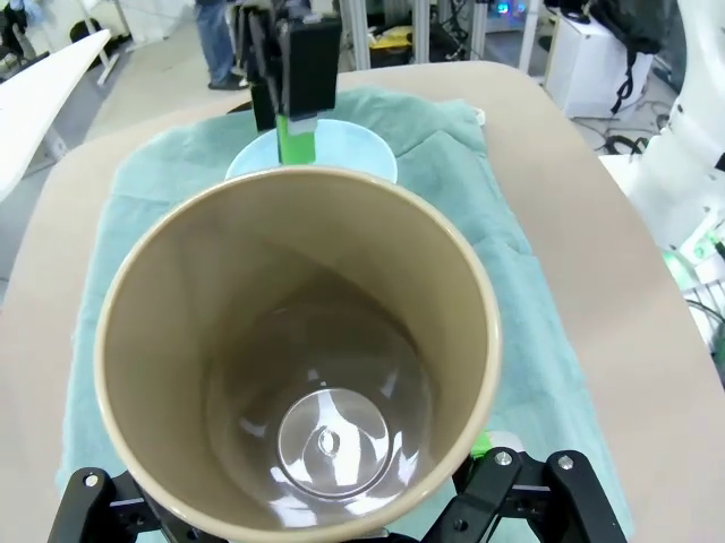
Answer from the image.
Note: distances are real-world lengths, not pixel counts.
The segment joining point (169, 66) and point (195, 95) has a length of 25.6 inches.
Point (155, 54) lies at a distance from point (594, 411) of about 135.6 inches.
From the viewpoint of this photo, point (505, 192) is 12.6 inches away.
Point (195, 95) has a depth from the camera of 83.3 inches.
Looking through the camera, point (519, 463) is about 3.6 inches away.
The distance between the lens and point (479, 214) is 11.0 inches.
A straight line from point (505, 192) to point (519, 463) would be 10.7 inches long.
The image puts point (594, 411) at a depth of 8.6 inches.
